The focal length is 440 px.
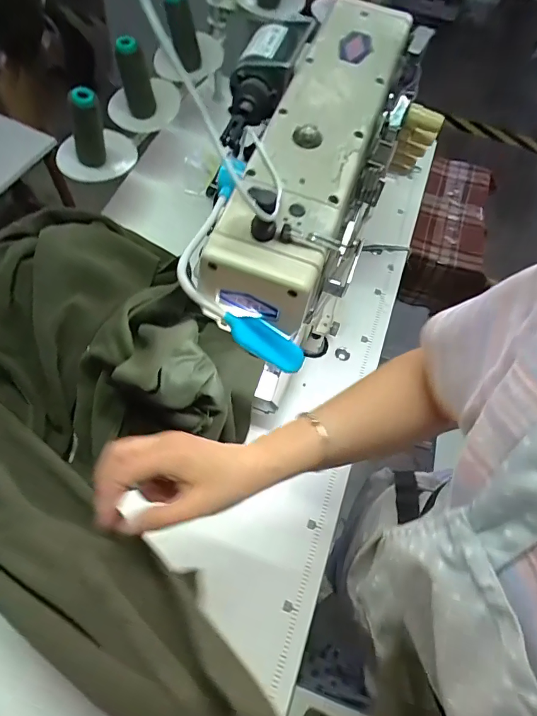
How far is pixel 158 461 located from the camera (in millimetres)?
335

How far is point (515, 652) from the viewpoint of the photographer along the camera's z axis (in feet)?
0.689

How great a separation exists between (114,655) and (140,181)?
696mm

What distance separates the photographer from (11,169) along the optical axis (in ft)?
4.118

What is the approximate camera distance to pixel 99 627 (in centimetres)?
32.3

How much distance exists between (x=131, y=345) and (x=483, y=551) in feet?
1.238

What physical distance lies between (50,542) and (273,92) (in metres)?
0.517

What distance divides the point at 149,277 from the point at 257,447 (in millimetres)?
342

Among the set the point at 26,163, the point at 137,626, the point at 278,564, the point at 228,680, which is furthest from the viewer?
the point at 26,163

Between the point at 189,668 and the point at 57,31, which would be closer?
the point at 189,668

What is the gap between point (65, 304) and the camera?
1.818 ft

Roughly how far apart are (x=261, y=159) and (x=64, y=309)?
32.9 centimetres

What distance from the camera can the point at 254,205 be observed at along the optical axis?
1.019ft

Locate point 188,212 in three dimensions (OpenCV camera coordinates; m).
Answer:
(-0.147, -0.265, 0.792)

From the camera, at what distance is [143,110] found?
2.317 feet

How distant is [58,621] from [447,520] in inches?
11.48

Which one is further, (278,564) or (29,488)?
(278,564)

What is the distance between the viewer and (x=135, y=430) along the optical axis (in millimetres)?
536

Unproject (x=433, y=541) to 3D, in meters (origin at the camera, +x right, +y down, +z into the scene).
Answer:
(0.099, 0.110, 0.261)

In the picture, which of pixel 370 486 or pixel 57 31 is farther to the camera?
pixel 57 31

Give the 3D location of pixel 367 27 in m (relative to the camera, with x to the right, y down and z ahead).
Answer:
(0.113, -0.375, 0.494)

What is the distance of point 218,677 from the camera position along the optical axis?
28.9 centimetres

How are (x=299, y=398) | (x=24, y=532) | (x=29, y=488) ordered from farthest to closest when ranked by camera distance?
(x=299, y=398)
(x=29, y=488)
(x=24, y=532)
